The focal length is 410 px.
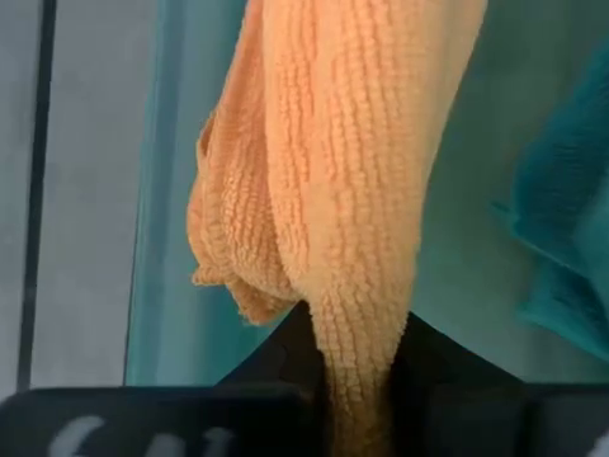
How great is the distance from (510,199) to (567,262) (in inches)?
1.05

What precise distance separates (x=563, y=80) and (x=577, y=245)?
54mm

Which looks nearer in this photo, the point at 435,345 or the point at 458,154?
the point at 435,345

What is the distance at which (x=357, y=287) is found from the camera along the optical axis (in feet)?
0.230

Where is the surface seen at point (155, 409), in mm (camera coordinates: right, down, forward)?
(-13, 15, 35)

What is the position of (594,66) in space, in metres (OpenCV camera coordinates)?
(0.090, -0.050, 0.126)

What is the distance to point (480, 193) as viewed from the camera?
143 mm

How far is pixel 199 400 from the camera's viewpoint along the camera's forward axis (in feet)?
0.113

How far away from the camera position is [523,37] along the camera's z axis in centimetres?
13.7

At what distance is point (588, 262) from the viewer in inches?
4.68

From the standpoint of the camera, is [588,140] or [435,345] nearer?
[435,345]

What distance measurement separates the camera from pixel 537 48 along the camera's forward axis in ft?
0.443

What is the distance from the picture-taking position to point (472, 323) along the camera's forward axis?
143mm

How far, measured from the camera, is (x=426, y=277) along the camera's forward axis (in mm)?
150

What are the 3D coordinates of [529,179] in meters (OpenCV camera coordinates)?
(0.074, -0.016, 0.134)

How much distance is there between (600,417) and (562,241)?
107mm

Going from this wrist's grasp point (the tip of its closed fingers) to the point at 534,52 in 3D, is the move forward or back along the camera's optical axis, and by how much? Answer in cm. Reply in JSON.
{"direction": "forward", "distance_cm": 2.6}

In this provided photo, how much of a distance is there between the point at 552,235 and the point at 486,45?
0.069 m

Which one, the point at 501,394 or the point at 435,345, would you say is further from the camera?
the point at 435,345

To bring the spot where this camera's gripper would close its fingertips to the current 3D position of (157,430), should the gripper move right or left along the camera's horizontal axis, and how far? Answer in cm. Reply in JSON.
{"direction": "left", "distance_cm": 2.2}

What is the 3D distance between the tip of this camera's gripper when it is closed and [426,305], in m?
0.054

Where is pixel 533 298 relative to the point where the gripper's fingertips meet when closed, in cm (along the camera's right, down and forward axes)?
(6.6, 0.3, 2.5)

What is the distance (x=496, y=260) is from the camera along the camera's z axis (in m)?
0.141

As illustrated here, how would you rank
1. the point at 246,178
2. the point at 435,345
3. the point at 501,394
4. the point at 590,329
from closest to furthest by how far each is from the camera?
the point at 501,394 < the point at 435,345 < the point at 246,178 < the point at 590,329

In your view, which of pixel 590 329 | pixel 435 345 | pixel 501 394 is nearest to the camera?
pixel 501 394

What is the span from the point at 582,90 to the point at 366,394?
0.119m
